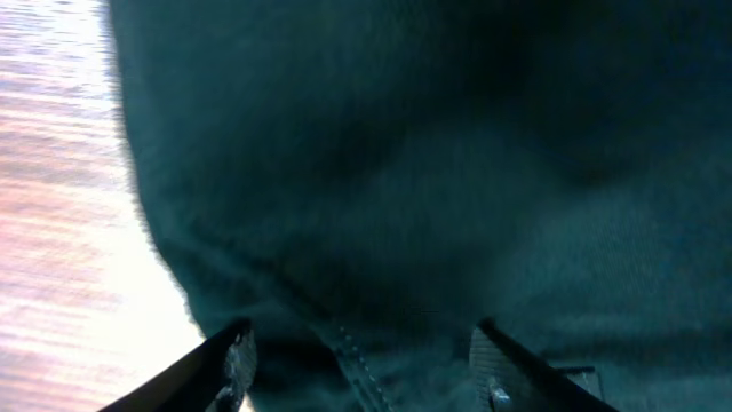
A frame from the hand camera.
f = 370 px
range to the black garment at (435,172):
92 mm
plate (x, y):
not in this picture
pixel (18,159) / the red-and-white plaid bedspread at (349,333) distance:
not in view
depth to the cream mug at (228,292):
not visible
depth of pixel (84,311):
126 mm
